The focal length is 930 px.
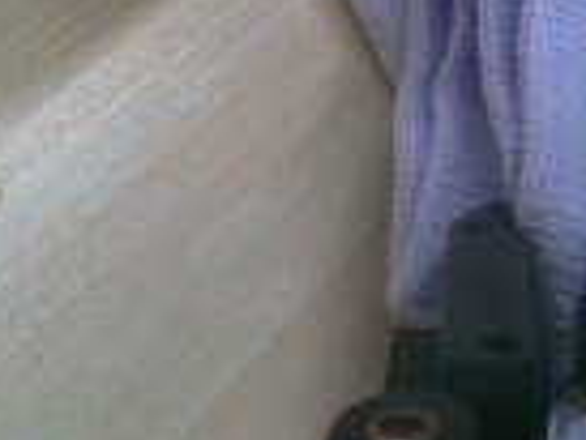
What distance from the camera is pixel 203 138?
0.144 metres

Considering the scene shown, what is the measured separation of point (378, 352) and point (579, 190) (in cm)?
5.7

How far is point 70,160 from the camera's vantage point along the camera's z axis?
0.451 ft

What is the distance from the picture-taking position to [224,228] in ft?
0.464

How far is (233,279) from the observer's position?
14.0 centimetres

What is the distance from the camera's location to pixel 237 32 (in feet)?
0.492

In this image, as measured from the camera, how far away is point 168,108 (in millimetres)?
144

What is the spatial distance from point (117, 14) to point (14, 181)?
0.097 ft

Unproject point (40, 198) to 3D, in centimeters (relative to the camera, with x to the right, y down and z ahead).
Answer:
(-3.3, -0.3, 13.5)

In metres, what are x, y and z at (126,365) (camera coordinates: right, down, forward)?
(-0.022, 0.020, 0.133)

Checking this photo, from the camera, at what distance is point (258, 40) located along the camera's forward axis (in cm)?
15.1

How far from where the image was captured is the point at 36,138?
0.137m

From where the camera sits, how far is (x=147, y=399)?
0.434 feet

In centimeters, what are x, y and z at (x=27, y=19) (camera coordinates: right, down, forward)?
(-3.6, -2.9, 14.1)
